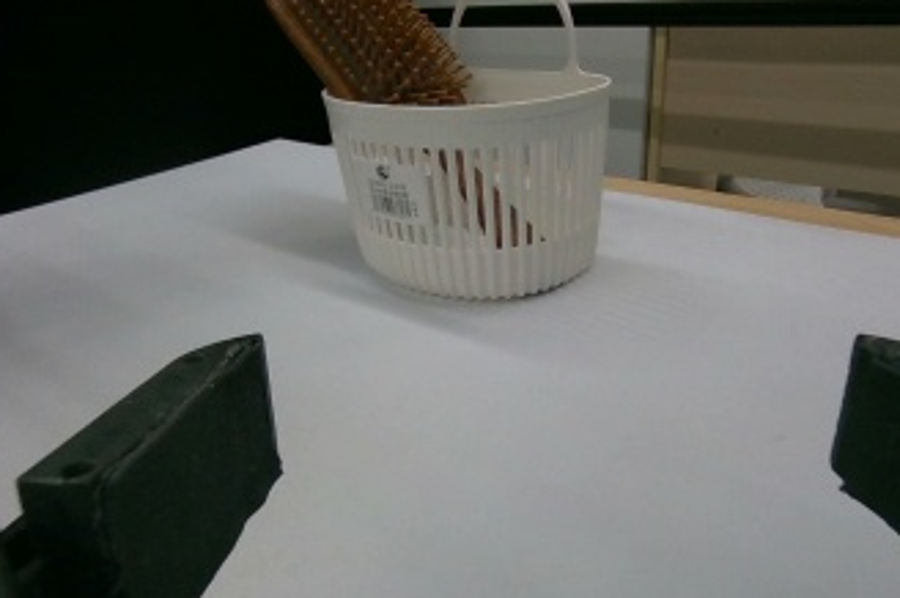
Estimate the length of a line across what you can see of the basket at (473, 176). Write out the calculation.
Actual size ≈ 15.1 cm
Edge pixels: (354, 230), (608, 113)
Size in pixels = √((608 − 354)² + (230 − 113)²) = 280 px
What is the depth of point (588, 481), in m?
0.203
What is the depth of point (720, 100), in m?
1.366
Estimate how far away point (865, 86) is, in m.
1.188
